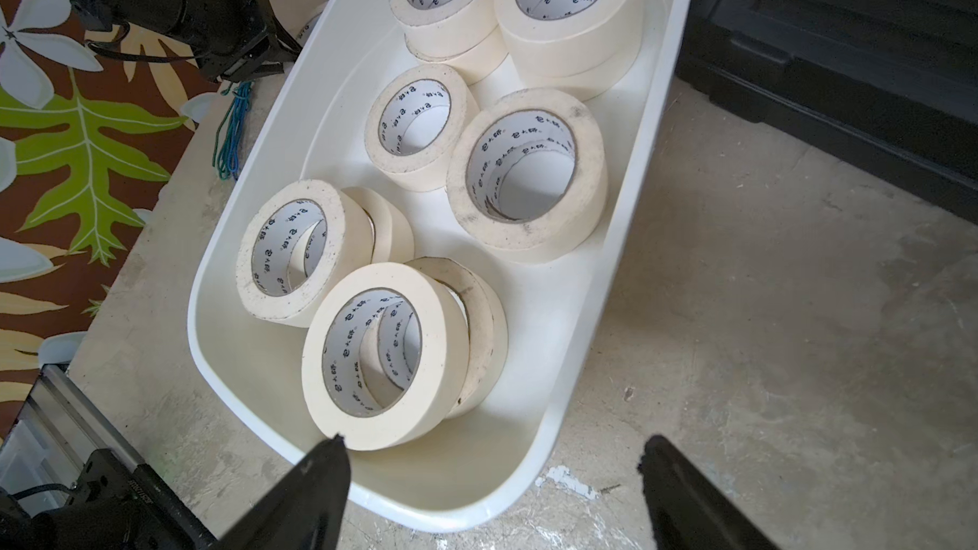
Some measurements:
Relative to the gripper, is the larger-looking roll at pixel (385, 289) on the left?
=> yes
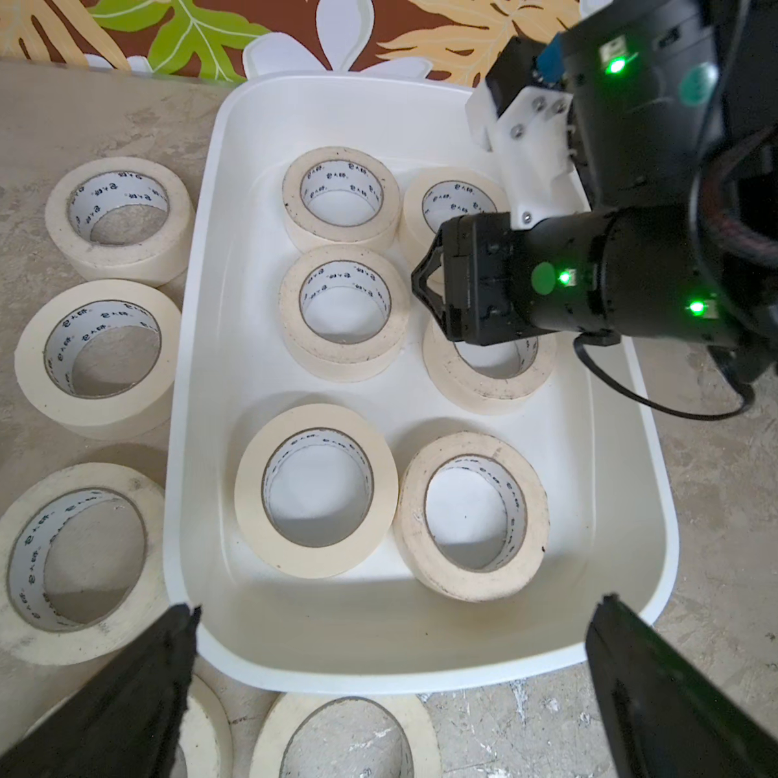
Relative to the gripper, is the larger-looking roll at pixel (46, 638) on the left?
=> yes
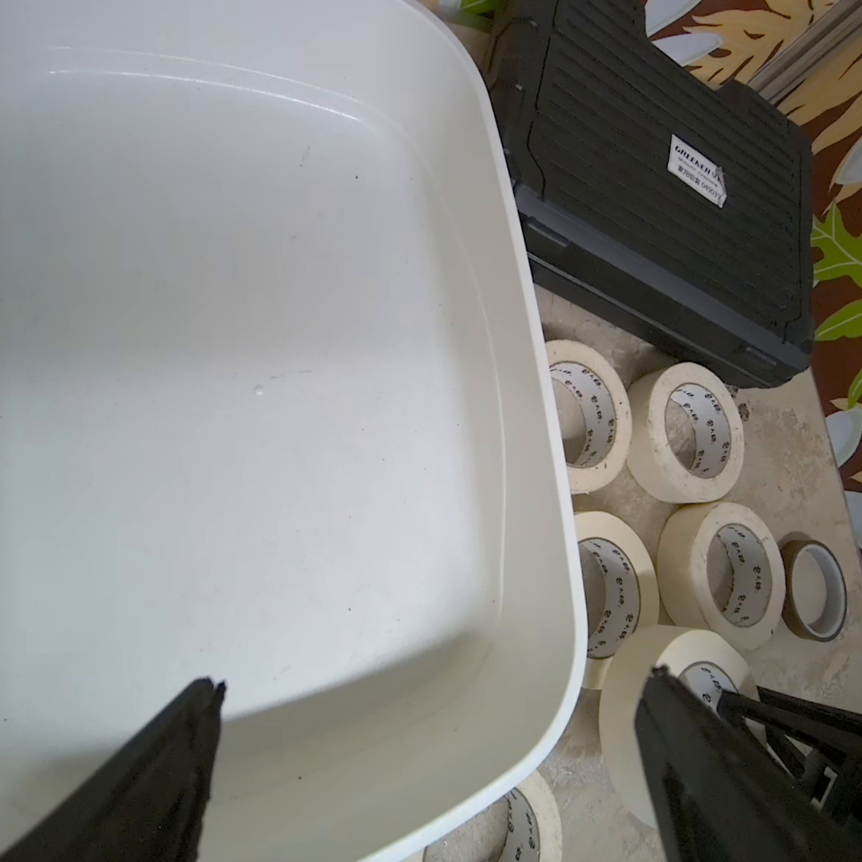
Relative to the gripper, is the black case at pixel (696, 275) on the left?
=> no
